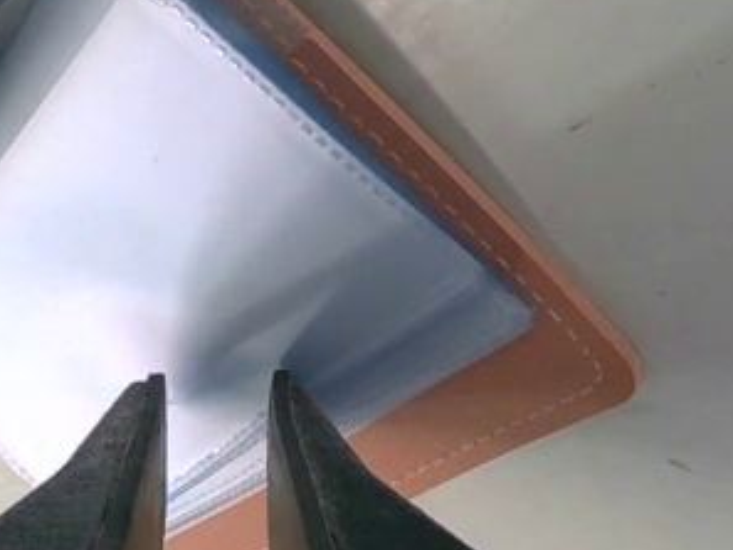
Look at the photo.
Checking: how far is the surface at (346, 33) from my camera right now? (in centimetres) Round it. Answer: Maybe 12 centimetres.
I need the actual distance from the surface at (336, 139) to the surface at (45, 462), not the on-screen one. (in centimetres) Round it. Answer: Roughly 9 centimetres in a straight line.
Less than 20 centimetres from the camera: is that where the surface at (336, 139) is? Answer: Yep.
